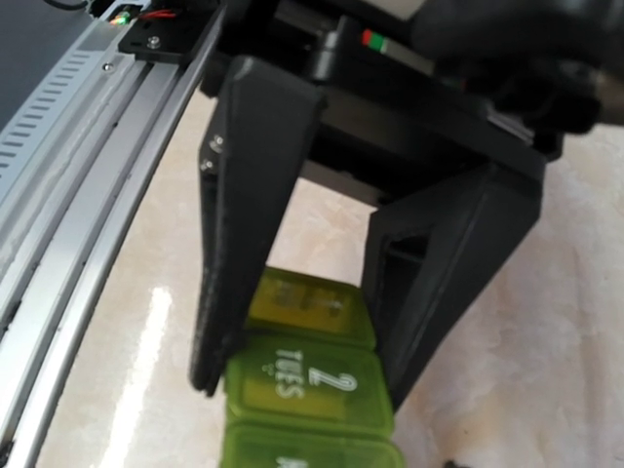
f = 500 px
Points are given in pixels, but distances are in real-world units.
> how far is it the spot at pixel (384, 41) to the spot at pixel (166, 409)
approx. 198 millimetres
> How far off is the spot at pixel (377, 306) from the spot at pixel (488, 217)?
approx. 46 millimetres
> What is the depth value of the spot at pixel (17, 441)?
approx. 212 millimetres
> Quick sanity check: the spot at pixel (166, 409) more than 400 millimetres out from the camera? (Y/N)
N
